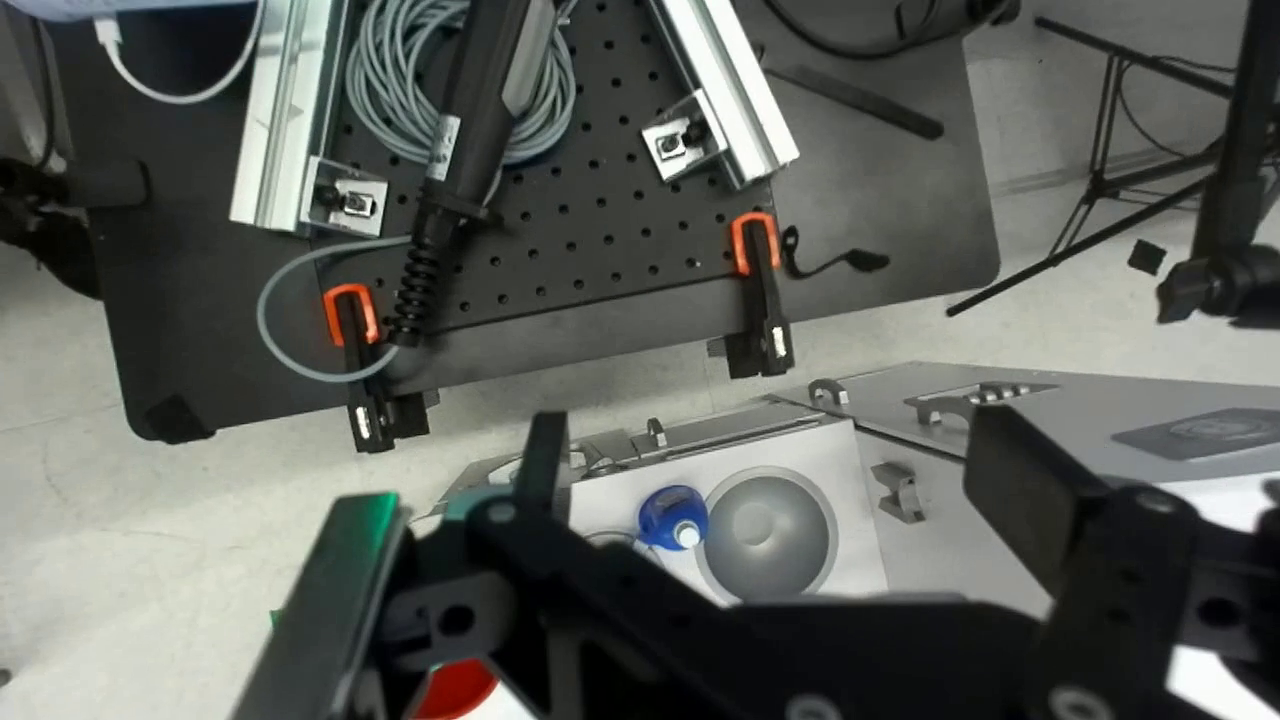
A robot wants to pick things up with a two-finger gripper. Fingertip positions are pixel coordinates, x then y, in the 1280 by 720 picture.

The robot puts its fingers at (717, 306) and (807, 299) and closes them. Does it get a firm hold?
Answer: Yes

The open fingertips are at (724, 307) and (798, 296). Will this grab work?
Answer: Yes

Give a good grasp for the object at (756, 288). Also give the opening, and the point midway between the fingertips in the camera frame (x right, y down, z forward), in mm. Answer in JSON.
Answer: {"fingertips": [[733, 299], [788, 290]], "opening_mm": 37, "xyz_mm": [80, -44, 488]}

